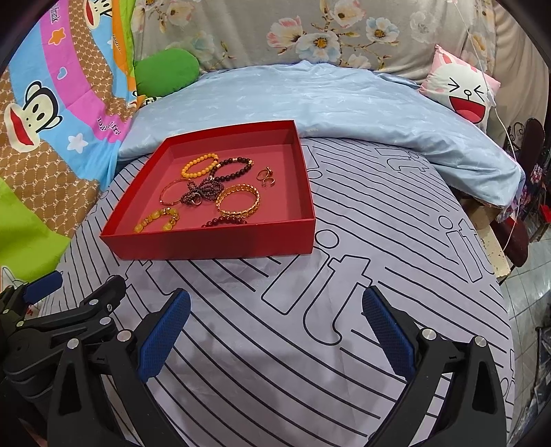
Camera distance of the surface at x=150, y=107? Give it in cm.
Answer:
59.7
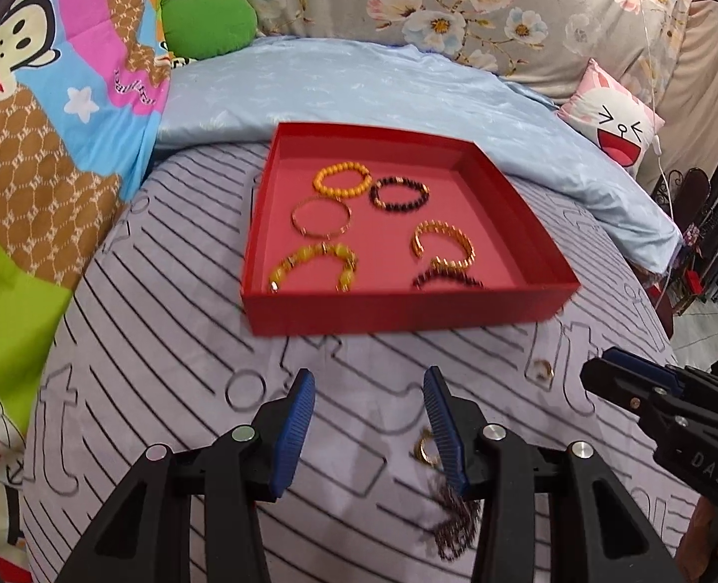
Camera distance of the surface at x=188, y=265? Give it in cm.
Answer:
21.7
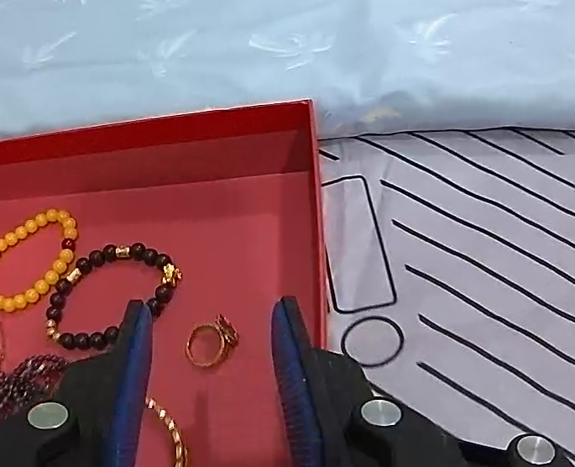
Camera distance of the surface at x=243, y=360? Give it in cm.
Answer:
21.9
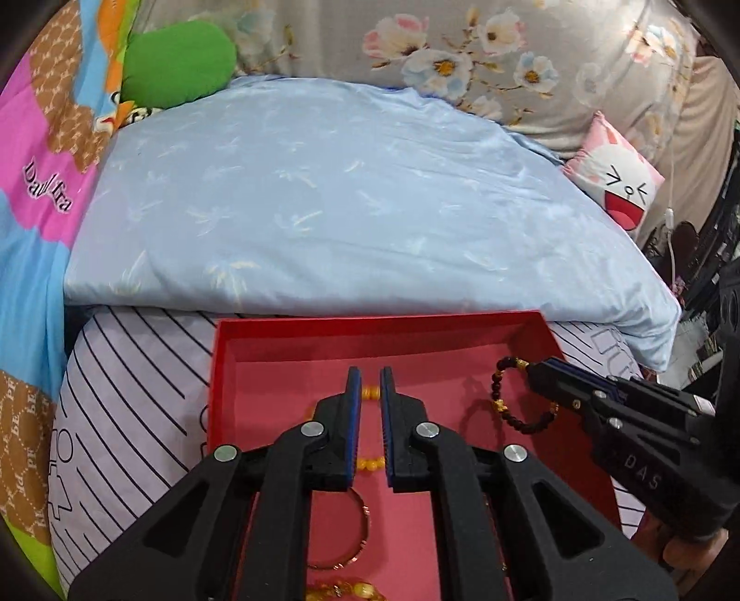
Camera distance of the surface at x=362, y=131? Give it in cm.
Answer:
42.7
